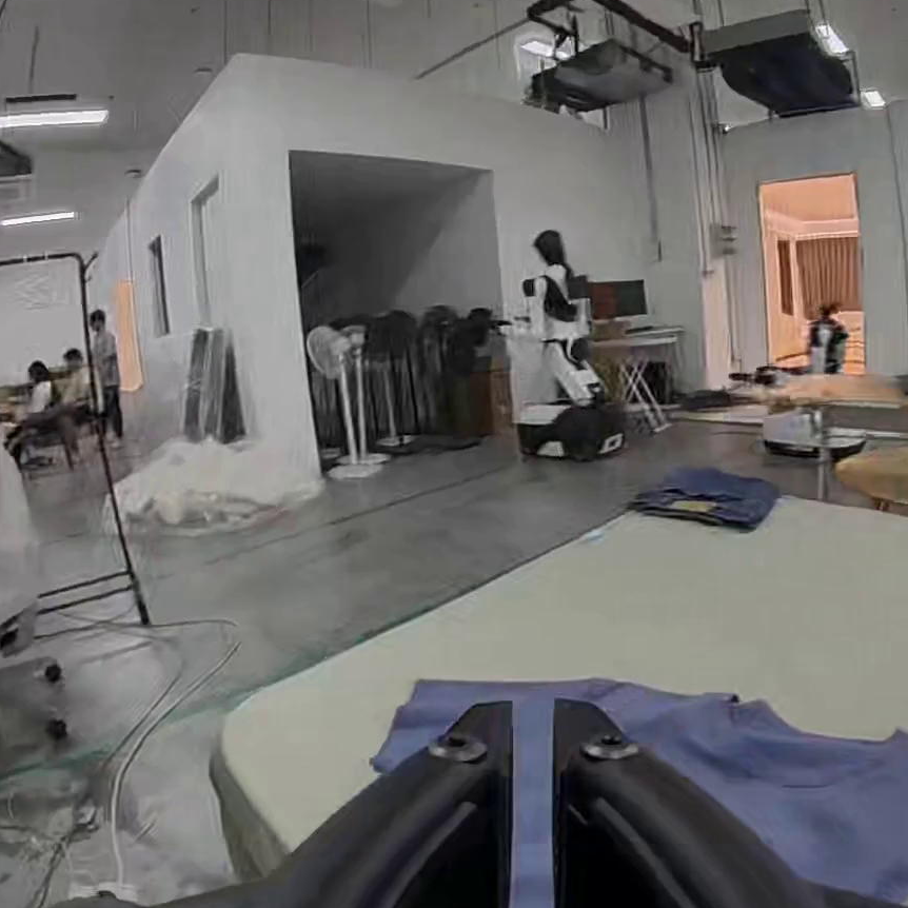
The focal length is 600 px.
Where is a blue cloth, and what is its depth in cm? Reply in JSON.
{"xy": [692, 492], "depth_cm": 116.6}
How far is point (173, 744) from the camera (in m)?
1.281
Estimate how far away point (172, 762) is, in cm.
120.7
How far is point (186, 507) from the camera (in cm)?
302.6
